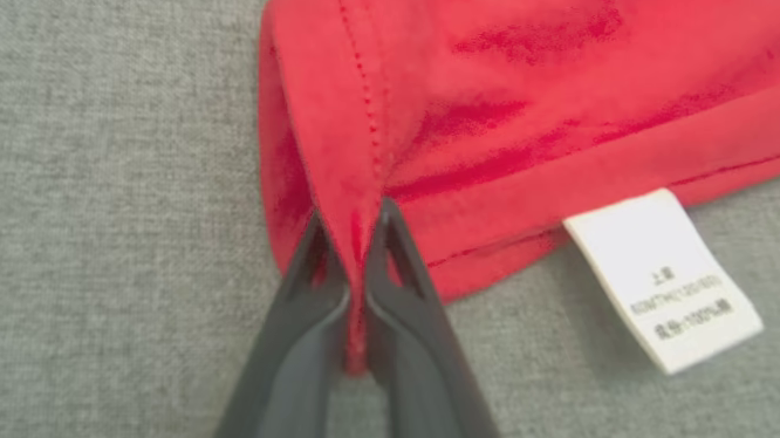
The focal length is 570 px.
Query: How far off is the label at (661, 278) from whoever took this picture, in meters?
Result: 0.109
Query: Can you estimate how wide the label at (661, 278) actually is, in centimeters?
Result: 3.5
